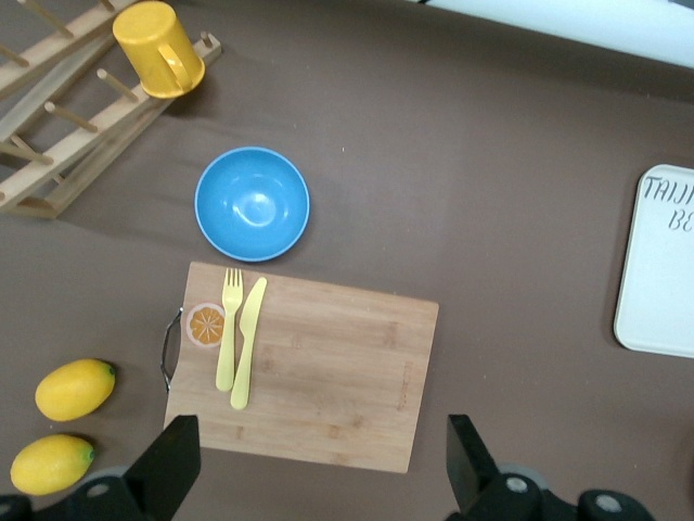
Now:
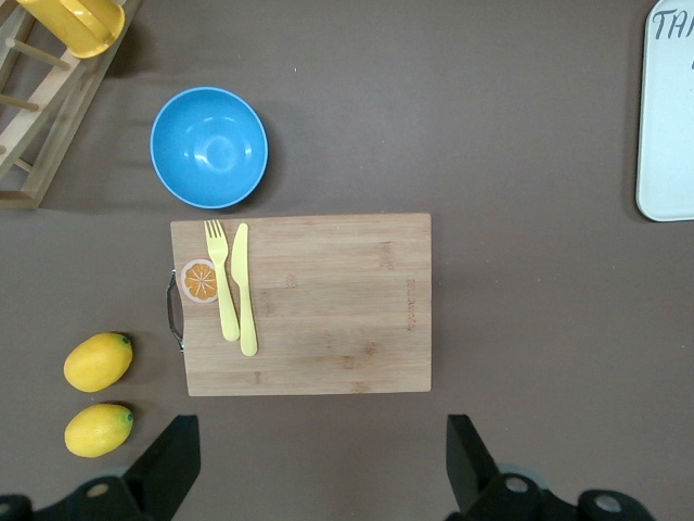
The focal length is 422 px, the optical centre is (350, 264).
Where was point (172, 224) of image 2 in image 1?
[193, 264]
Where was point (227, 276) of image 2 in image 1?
[235, 325]
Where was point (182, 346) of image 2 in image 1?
[169, 387]
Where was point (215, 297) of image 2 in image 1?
[217, 344]
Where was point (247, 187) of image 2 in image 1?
[278, 246]
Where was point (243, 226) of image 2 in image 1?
[262, 280]
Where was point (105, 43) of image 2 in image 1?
[181, 90]
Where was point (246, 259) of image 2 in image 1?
[258, 313]
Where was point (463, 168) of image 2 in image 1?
[474, 269]
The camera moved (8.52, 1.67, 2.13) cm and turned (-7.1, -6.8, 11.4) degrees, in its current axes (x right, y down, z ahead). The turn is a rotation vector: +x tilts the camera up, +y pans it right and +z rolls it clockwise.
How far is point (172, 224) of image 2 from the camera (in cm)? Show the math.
In image 1: (193, 264)
Lens distortion: small
With the camera's turn undone = (193, 264) rotated by (7.1, 6.8, -11.4) degrees = (245, 238)
Parallax in x = 245 - 172 = 73 px
Pixels from centre = 245 - 350 = -105 px
Depth = (focal length * move right - pixels from centre * move ahead) / parallax = (422 * 8.52 - (-105) * 2.13) / 73 = (3595.44 - (-223.65)) / 73 = 3819.09 / 73 = 52.3 cm
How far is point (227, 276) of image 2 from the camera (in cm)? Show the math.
In image 1: (235, 325)
Lens distortion: small
With the camera's turn undone = (235, 325) rotated by (7.1, 6.8, -11.4) degrees = (297, 288)
Parallax in x = 297 - 227 = 70 px
Pixels from centre = 297 - 350 = -53 px
Depth = (focal length * move right - pixels from centre * move ahead) / parallax = (422 * 8.52 - (-53) * 2.13) / 70 = (3595.44 - (-112.89)) / 70 = 3708.33 / 70 = 53.0 cm
